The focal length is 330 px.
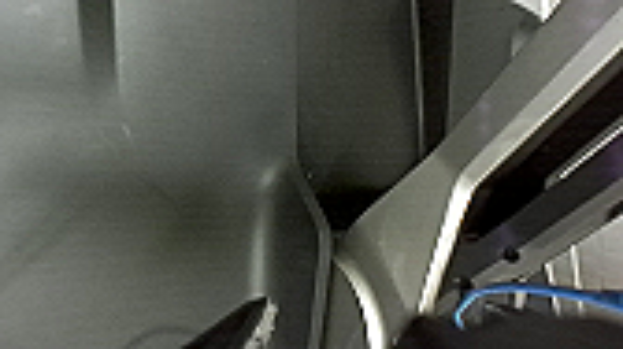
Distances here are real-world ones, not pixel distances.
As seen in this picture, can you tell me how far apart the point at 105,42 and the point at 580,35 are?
23.4 cm

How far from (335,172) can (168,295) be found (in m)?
0.180

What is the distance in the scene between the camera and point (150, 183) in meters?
0.205

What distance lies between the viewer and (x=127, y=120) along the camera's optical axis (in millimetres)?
195

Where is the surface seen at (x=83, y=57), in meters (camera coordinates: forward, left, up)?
(0.180, 0.122, 0.069)

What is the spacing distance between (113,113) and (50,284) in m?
0.101

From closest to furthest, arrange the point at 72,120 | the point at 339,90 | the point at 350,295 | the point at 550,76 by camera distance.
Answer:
the point at 550,76 < the point at 72,120 < the point at 350,295 < the point at 339,90

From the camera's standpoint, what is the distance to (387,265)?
21.0 centimetres

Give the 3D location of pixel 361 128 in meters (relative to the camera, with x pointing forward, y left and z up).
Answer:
(0.336, -0.055, 0.056)

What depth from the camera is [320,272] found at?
232 mm

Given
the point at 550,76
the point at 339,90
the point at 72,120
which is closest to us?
the point at 550,76

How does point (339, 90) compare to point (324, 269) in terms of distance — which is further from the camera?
point (339, 90)

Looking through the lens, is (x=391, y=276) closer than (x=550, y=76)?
No

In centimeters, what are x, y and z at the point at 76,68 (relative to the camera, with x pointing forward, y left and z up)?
(17.9, 12.5, 6.2)

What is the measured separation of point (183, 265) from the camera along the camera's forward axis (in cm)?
22.1

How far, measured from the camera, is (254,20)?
23.2 cm

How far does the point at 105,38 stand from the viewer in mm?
185

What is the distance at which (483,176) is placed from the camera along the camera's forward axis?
7.14 inches

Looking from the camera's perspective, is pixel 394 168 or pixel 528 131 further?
pixel 394 168

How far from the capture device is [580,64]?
0.143 metres

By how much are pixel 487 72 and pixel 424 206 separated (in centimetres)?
27.9

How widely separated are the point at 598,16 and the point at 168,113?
0.722 ft

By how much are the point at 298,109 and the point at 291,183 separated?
0.084 meters
